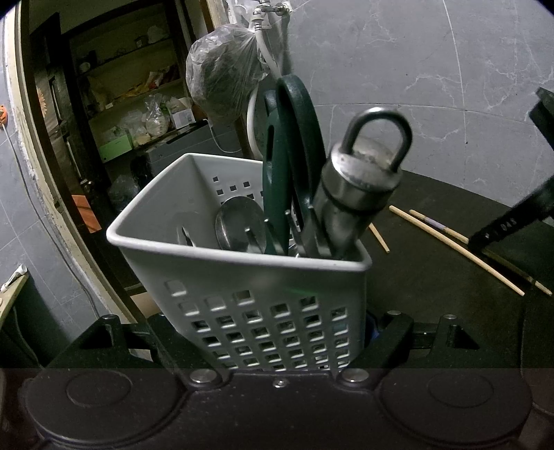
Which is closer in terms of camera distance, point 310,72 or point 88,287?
point 310,72

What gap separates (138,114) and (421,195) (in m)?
1.980

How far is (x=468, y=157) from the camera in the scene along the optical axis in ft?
1.127

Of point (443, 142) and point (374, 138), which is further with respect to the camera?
point (374, 138)

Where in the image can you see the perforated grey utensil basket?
(242, 277)

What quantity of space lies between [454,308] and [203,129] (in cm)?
112.9

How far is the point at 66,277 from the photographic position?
2.126ft

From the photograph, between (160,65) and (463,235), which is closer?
(463,235)

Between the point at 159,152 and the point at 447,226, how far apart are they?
42.71 inches

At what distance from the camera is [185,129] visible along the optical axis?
66.94 inches

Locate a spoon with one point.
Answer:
(239, 222)

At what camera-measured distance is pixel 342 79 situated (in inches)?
20.54

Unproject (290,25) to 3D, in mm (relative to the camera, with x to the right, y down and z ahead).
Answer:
(24, -605, 551)

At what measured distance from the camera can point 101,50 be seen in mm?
1210

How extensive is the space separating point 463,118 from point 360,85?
9.95 inches

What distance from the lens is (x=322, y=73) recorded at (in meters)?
0.571

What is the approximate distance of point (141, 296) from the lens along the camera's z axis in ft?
4.864

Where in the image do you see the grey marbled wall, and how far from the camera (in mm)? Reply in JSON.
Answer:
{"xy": [398, 52], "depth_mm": 353}

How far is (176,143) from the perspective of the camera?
101.0cm

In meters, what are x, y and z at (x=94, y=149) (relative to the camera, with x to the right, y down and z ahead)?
(-1.336, -0.638, 1.418)
